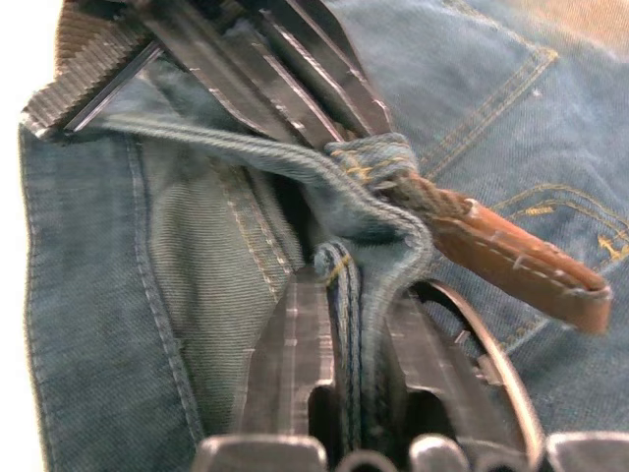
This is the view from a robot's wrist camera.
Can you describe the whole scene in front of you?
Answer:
A pair of blue jeans fills most of the view, with its waistband running between dark metal gripper jaws at the bottom. A brown belt with a leather end pokes through a belt loop, and more dark metal gripper parts reach in from the top. The background at the left edge is bright white.
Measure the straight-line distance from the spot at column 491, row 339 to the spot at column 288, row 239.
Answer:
about 6.2 centimetres
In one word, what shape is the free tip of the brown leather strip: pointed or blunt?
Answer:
Blunt
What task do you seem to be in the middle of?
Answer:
Threading a belt through jeans loops
